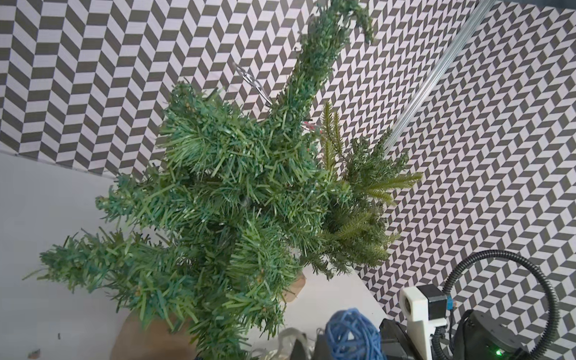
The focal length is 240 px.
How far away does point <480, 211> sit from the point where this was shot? About 696mm.
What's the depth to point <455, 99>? The camera is 811mm from point <455, 99>.
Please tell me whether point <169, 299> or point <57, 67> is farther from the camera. It's point <57, 67>.
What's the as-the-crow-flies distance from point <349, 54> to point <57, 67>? I'd say 645mm.
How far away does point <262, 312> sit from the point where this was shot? Around 208mm.
